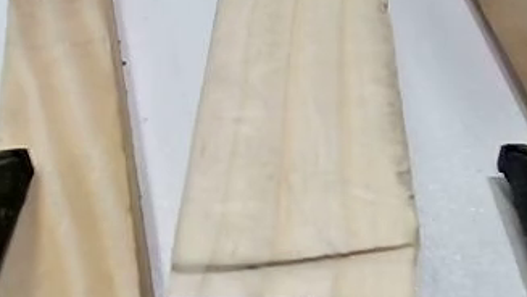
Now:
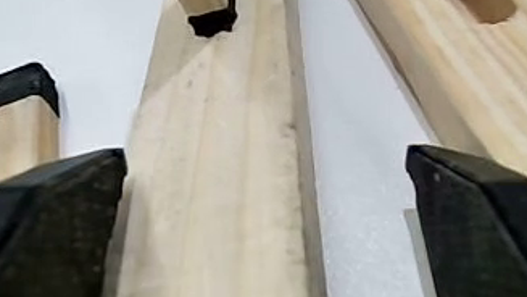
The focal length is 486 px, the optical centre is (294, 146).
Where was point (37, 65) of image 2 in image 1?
out of view
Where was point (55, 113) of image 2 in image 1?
out of view
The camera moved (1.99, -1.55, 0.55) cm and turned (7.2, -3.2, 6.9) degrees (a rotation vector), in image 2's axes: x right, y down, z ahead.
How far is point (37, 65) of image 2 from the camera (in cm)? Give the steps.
In image 1: out of view, so can't triangulate
Estimated depth ≈ 15.4 cm
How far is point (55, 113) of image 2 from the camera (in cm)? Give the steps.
In image 1: out of view, so can't triangulate
Estimated depth ≈ 14.8 cm
